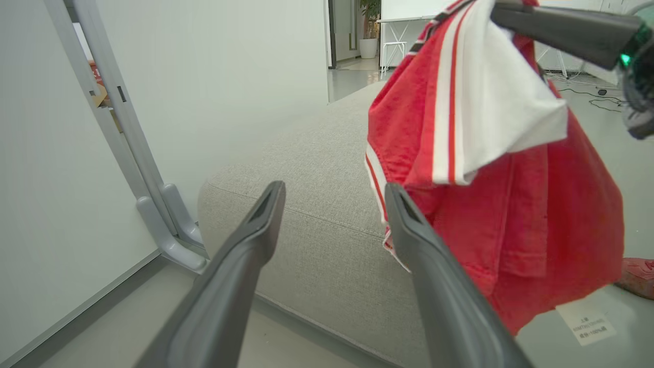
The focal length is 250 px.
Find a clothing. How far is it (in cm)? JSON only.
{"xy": [516, 197], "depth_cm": 15.8}
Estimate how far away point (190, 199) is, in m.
0.742
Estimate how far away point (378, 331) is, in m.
0.356
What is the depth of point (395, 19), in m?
3.177
